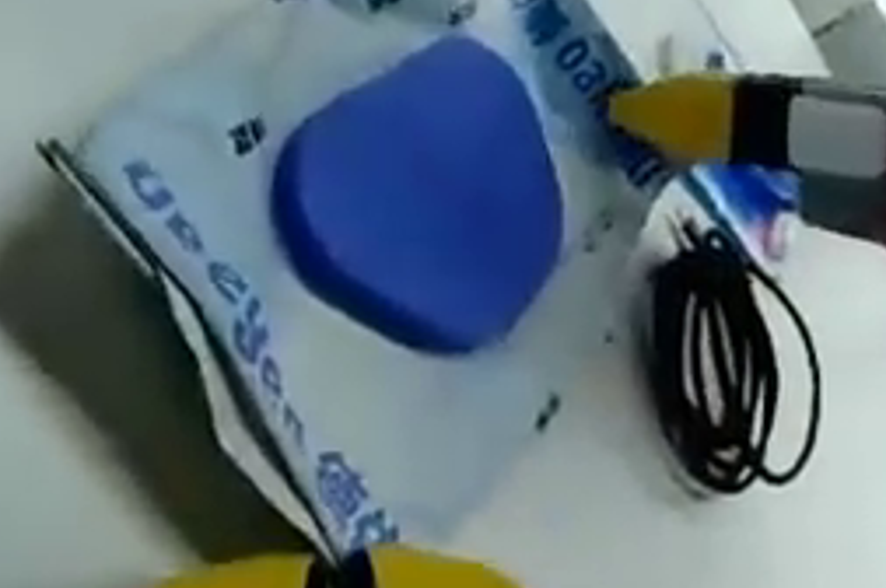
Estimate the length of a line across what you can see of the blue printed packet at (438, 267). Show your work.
Physical span ~ 12.7 cm
Edge pixels: (255, 3), (545, 421)
Span in pixels = sqrt((545 - 255)**2 + (421 - 3)**2) = 509 px
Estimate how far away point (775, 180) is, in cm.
37.6
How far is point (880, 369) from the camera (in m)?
0.597
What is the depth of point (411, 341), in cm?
15.7
